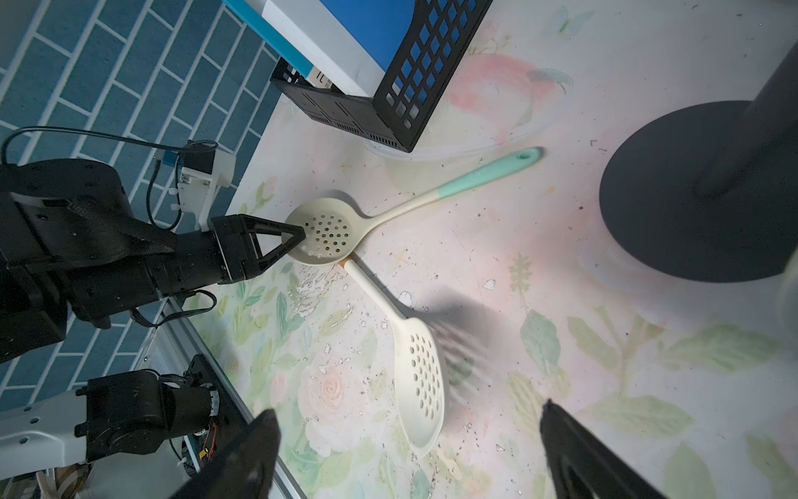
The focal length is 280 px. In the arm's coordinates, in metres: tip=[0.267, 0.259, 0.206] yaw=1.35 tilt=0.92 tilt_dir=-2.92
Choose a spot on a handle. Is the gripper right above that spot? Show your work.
Handle: at (525, 158)
Where the gripper would land: (508, 385)
Offset right in the picture ~ 0.043 m
Offset up in the picture ~ 0.211 m
Picture right, in the arm's axes = (cos(yaw), sin(yaw)) = (cos(1.35), sin(1.35)) = (0.219, 0.976)
Picture up, in the arm's axes = (-sin(yaw), cos(yaw)) = (-0.976, 0.219)
Move = offset right * picture right + offset up * picture up = 0.043 * (0.219, 0.976) + 0.211 * (-0.976, 0.219) = (-0.197, 0.088) m
New position = tip + move = (0.267, 0.259) + (-0.197, 0.088) = (0.070, 0.347) m
Distance to move = sqrt((-0.197)**2 + 0.088**2) = 0.216 m
Lined up (within 0.02 m)? 0.216 >= 0.02, so no
